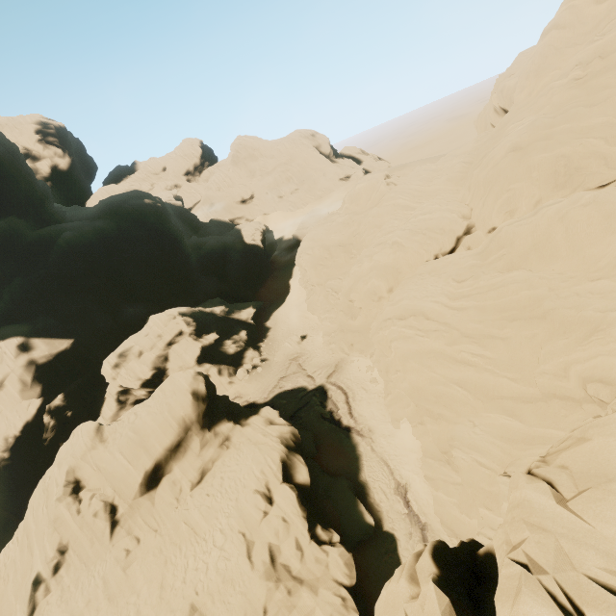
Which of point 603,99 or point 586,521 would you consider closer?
point 586,521

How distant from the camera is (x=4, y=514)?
34.9m

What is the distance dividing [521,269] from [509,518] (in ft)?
59.4

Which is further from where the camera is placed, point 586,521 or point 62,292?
point 62,292

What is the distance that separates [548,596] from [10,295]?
58.3m

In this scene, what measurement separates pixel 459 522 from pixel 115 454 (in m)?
23.3

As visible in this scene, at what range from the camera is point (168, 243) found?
174 ft

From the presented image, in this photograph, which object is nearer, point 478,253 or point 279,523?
point 279,523

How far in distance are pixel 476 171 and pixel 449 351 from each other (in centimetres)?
1747

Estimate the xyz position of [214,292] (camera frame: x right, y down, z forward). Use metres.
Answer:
(-17.85, -3.02, 58.59)

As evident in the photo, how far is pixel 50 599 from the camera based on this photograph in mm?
16812

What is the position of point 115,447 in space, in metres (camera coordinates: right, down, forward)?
(-13.89, 10.01, 22.17)

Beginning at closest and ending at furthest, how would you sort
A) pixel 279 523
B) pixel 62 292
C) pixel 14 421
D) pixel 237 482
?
pixel 279 523, pixel 237 482, pixel 14 421, pixel 62 292

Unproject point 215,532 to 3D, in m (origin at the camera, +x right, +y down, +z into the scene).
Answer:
(-5.48, 13.27, 18.19)

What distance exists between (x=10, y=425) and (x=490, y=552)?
47.0m

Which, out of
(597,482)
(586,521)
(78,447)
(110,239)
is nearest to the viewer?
(586,521)

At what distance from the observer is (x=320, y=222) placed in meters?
49.8

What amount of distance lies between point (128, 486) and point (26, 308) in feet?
118

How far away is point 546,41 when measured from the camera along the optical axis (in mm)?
24906

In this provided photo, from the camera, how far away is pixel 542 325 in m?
16.8

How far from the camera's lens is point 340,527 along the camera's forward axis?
2072 centimetres

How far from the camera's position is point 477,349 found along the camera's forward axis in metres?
19.4

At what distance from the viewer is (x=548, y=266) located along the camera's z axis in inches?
720
